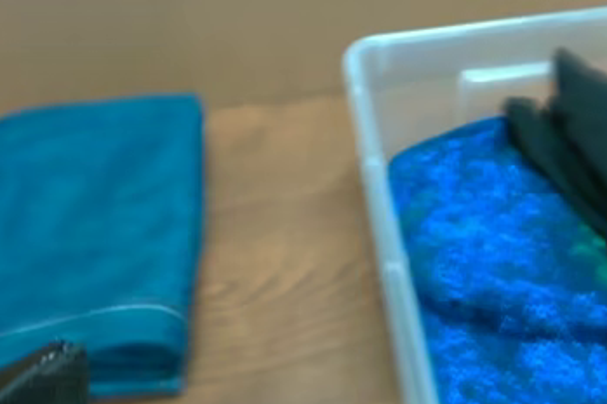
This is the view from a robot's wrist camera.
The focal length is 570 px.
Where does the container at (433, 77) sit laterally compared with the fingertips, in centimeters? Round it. 6 cm right
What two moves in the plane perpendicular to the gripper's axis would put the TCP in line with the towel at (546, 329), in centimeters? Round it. 11 cm right / 15 cm down
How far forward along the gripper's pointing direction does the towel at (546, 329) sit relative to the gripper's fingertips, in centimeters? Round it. approx. 18 cm
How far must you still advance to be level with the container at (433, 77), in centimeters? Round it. approx. 37 cm
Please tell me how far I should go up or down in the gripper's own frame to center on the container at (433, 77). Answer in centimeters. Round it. 6 cm down
